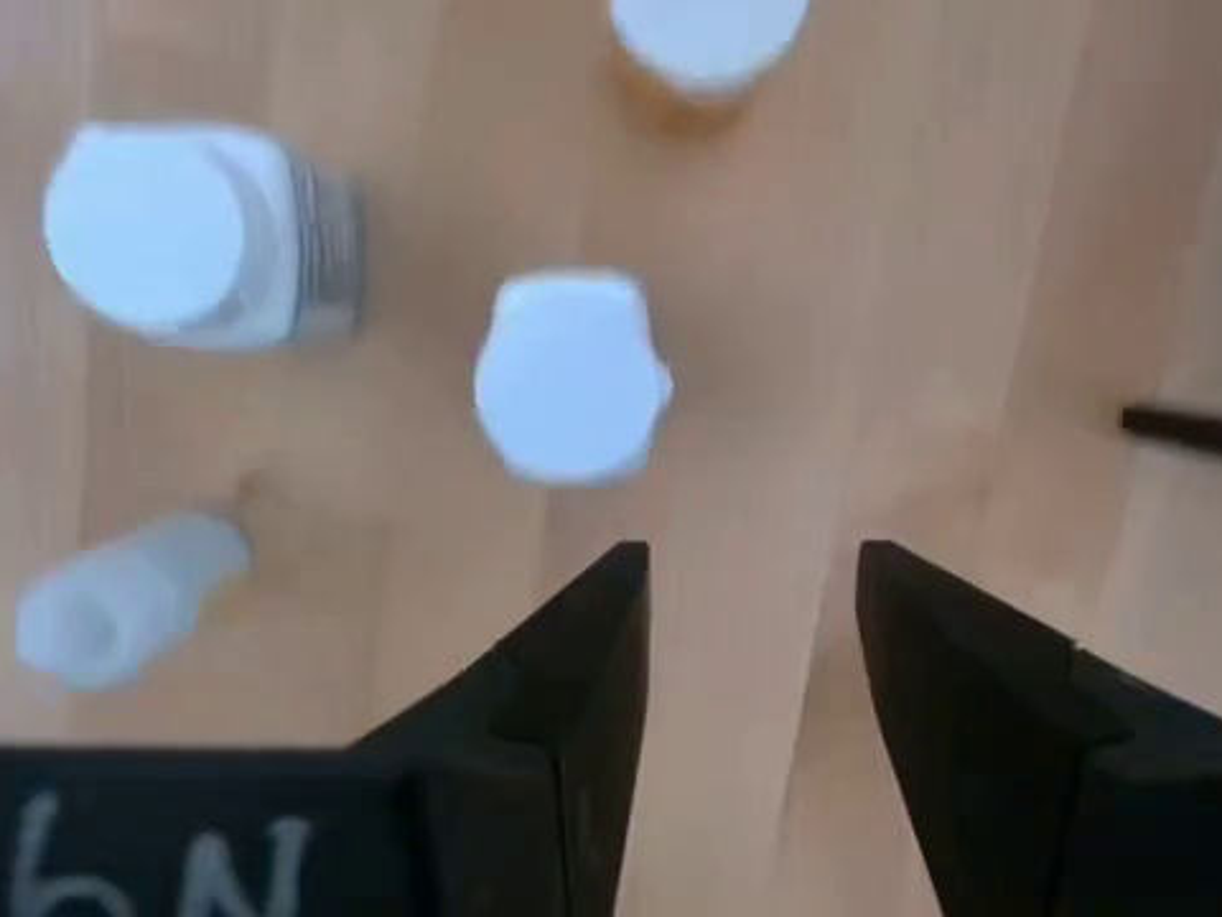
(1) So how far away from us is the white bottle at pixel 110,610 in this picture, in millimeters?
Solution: 194 mm, roughly.
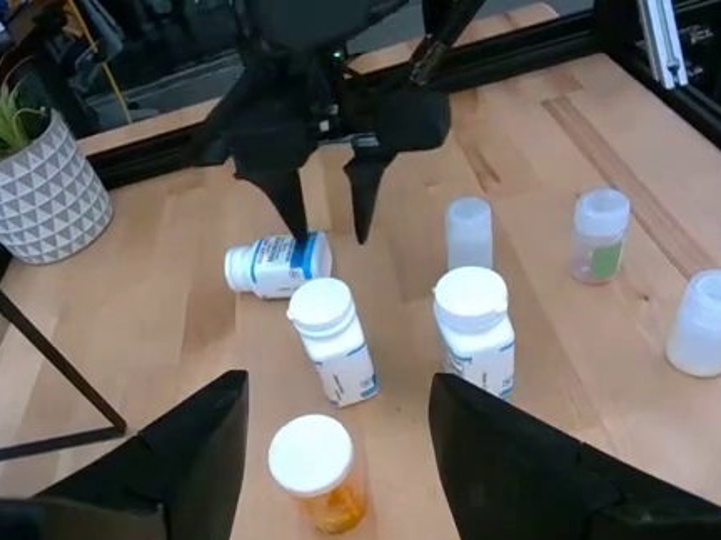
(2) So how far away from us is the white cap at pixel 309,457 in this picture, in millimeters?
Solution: 285 mm, roughly.
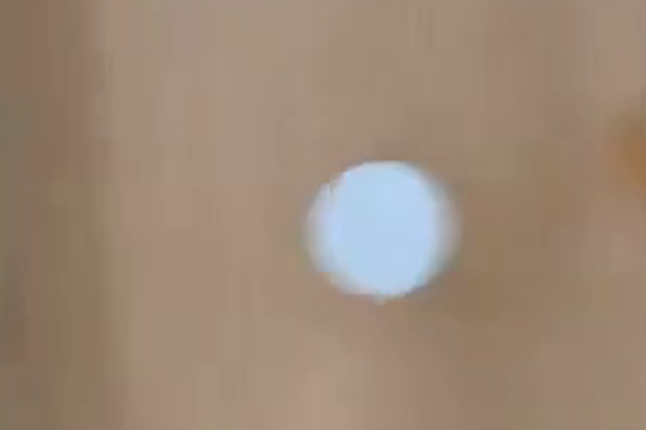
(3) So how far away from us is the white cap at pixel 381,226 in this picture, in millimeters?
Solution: 295 mm, roughly.
